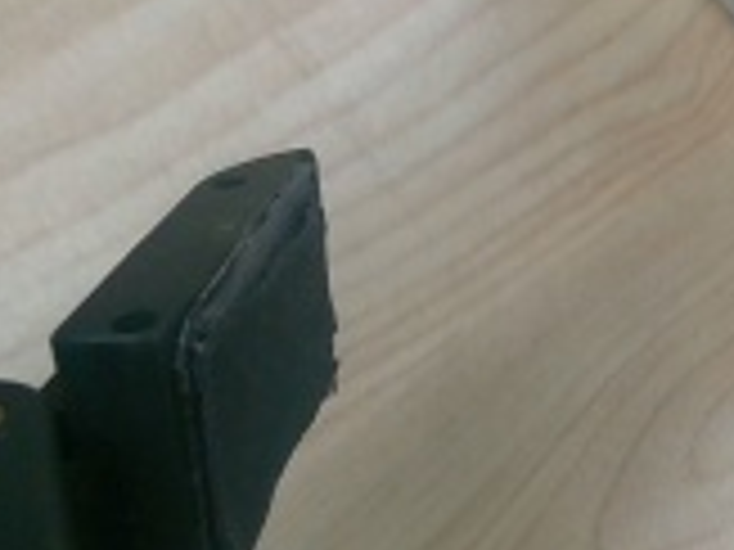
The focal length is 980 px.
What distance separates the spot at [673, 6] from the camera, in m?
~0.186 m
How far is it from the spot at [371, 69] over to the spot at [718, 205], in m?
~0.070 m
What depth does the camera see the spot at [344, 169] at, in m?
~0.181 m
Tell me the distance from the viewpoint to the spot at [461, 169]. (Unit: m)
~0.180 m
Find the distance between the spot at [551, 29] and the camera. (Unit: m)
~0.186 m
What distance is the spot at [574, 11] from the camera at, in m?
~0.187 m
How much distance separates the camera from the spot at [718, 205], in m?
~0.175 m
